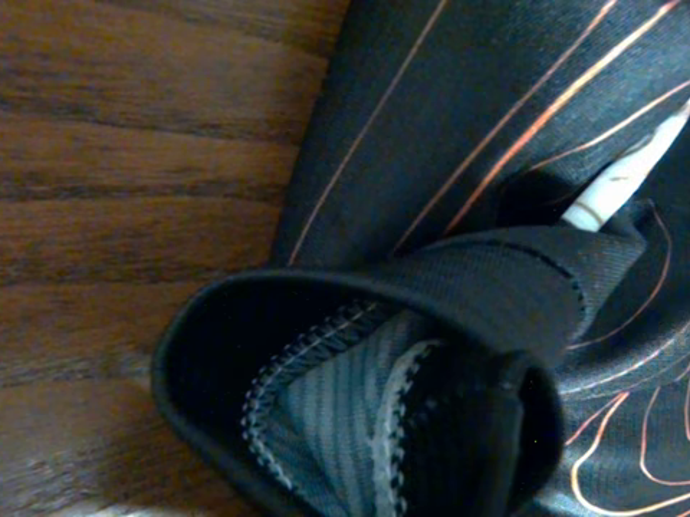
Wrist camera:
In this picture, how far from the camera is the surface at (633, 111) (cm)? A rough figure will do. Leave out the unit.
8
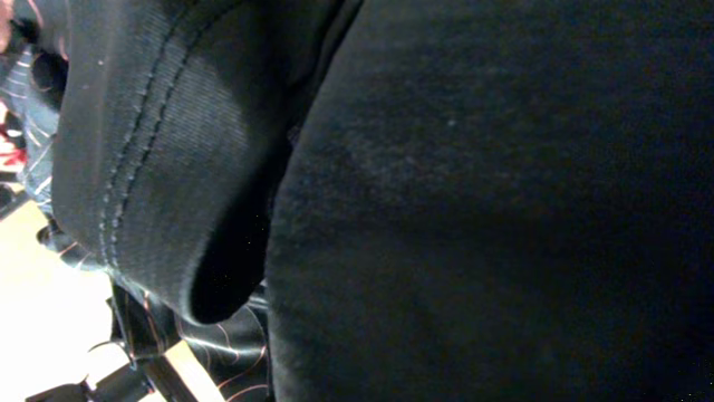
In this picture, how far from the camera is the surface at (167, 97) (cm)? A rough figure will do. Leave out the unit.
9
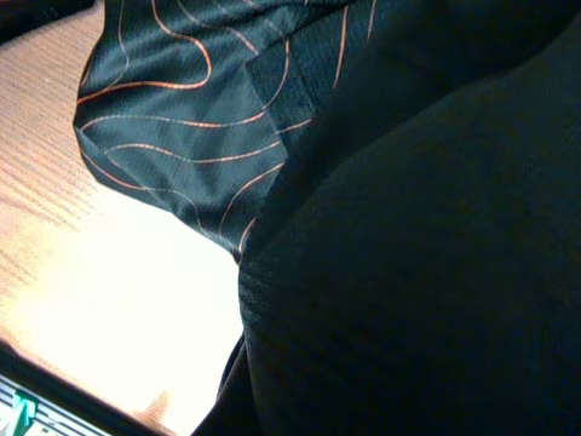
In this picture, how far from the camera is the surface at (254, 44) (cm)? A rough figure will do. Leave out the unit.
18
